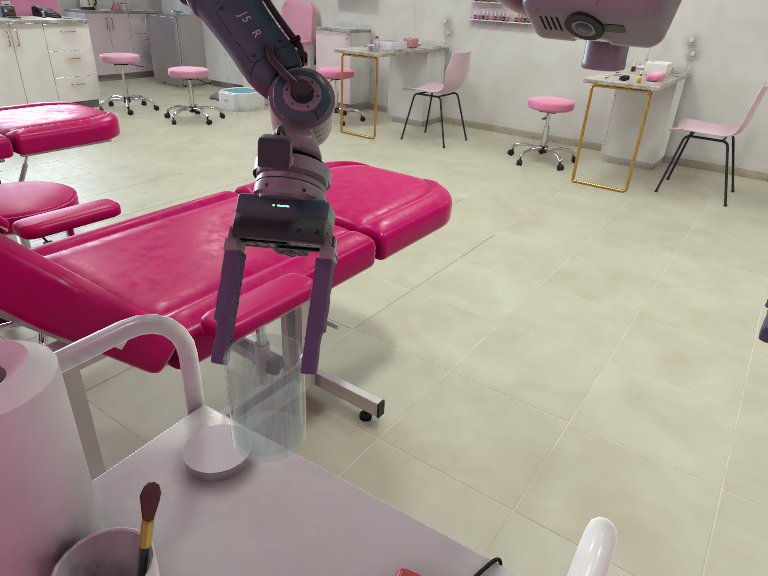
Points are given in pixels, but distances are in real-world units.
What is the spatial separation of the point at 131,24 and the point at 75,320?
26.809 ft

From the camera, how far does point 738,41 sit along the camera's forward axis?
14.374ft

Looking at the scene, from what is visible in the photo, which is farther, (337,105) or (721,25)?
(337,105)

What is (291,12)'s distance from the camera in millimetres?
6566

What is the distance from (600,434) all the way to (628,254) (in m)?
1.61

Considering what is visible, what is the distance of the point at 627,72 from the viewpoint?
14.476 feet

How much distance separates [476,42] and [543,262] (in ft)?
11.44

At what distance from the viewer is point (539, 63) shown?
531.1 cm

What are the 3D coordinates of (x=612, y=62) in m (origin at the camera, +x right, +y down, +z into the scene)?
(0.245, -0.242, 0.599)

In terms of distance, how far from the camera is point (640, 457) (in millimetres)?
1733

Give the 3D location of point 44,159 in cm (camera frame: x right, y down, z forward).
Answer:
(-257.5, -97.5, 424.3)

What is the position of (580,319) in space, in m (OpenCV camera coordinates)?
(0.867, 0.139, 2.467)

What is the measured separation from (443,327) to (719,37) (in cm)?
384.9

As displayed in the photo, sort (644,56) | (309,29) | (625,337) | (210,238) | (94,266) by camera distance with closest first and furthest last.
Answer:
(94,266) < (210,238) < (625,337) < (644,56) < (309,29)

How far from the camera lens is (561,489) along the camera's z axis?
5.266 ft

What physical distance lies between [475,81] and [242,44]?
5.68 metres

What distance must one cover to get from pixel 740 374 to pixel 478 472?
4.003ft

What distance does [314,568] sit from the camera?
524 millimetres

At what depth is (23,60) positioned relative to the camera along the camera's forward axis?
17.298 ft

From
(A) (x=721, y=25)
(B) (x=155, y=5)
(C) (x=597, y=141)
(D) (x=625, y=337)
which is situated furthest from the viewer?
(B) (x=155, y=5)

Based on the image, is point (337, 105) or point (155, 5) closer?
point (337, 105)

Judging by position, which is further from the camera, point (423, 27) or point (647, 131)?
point (423, 27)

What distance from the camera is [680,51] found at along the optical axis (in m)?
4.63
